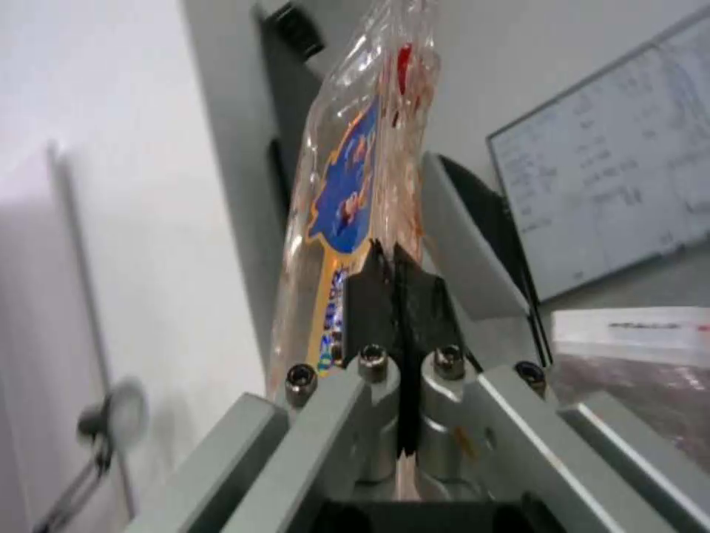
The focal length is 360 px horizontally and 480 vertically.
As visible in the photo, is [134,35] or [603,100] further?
[603,100]

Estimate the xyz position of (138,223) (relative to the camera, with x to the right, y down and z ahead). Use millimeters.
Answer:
(-620, -93, 1018)

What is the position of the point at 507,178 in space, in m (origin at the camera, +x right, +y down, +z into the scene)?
(1.067, -0.467, 2.541)

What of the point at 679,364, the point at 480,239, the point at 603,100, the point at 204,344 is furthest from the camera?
the point at 603,100

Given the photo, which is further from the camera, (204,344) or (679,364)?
(204,344)

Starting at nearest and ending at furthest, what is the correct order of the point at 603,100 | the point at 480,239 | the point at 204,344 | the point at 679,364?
the point at 679,364, the point at 204,344, the point at 480,239, the point at 603,100

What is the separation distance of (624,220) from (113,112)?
280.2cm

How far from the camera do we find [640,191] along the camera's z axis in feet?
7.644

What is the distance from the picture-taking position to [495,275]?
1.548m

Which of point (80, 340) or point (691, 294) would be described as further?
point (691, 294)

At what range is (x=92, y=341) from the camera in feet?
3.557

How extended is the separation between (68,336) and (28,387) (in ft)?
0.765

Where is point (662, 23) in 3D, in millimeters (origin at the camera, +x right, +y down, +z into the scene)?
(1876, -1122, 2199)

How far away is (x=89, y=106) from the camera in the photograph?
1064 mm

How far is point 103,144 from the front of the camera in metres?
1.054

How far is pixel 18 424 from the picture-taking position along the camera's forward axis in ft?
3.900

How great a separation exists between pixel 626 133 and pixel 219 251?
102.78 inches

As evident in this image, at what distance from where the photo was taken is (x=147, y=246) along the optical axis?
1.012m

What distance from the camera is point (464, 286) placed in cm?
176.7

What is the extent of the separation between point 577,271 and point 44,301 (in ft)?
9.230

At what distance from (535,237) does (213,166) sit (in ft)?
7.452

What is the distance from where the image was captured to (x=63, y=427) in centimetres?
112.8

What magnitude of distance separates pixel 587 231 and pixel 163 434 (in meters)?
2.585
